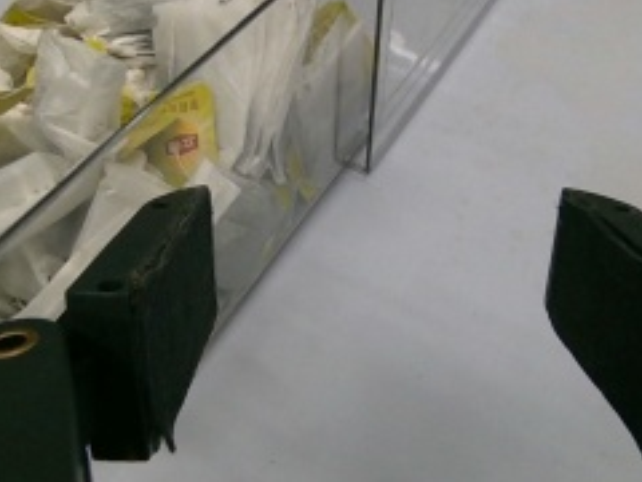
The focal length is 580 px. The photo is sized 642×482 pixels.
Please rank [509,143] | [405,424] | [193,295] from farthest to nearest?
[509,143] → [405,424] → [193,295]

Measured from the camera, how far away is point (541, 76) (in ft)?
0.910

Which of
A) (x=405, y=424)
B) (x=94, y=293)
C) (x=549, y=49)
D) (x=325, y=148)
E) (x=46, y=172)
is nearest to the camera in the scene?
(x=94, y=293)

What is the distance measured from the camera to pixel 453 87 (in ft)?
0.895

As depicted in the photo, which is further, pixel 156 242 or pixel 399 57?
pixel 399 57

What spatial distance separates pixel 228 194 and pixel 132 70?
7.5 centimetres

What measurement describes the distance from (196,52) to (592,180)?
16.5 centimetres

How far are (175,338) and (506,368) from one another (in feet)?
0.452

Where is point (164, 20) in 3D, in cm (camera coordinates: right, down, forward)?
(-5.1, -7.3, 18.9)

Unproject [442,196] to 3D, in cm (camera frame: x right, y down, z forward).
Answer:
(4.9, -1.8, 23.2)

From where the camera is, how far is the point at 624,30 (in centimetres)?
30.0

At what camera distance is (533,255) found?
0.704 feet

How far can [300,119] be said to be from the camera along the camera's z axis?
183 mm

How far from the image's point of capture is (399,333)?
19.7 centimetres

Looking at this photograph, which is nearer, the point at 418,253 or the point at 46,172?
the point at 46,172

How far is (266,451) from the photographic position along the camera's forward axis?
17.5 centimetres

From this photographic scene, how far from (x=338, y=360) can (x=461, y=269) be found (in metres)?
0.057

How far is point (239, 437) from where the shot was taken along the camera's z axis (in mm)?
178

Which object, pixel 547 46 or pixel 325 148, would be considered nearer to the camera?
pixel 325 148

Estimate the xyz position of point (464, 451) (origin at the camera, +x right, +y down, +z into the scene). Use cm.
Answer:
(4.3, 6.2, 17.4)

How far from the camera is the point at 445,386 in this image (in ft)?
0.611

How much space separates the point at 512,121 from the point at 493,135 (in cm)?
1.4

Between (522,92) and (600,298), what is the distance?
0.685 feet
